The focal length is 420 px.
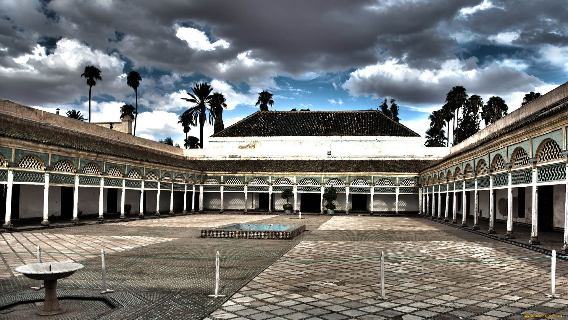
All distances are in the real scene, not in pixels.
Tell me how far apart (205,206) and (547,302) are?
3276 centimetres

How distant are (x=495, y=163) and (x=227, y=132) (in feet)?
94.7

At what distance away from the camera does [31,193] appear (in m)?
21.0

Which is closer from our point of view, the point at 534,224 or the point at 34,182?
the point at 534,224

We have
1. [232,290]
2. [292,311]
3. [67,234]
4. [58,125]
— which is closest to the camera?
[292,311]

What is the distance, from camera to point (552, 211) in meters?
17.5

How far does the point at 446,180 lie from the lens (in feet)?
78.1

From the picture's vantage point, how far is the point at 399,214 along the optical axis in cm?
3316

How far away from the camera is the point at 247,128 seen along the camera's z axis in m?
41.6

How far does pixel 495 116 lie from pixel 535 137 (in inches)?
1277

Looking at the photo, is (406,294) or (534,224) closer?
(406,294)

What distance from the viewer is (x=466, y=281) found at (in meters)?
7.66

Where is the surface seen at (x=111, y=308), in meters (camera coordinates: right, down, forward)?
(-2.45, 2.09, 6.01)

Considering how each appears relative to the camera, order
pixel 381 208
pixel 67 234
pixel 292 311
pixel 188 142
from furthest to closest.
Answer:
pixel 188 142 > pixel 381 208 > pixel 67 234 > pixel 292 311

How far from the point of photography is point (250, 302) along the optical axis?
6273mm

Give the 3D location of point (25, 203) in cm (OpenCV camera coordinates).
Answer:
(-1260, 210, 2070)

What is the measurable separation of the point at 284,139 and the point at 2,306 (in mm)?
34406

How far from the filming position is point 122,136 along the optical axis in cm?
2856

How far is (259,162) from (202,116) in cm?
1512

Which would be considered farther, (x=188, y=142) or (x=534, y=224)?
(x=188, y=142)

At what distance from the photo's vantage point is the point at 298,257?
35.0 ft

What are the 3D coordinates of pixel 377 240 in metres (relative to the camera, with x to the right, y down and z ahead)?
(3.22, 2.76, 14.59)

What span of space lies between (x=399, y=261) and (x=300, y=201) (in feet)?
86.1
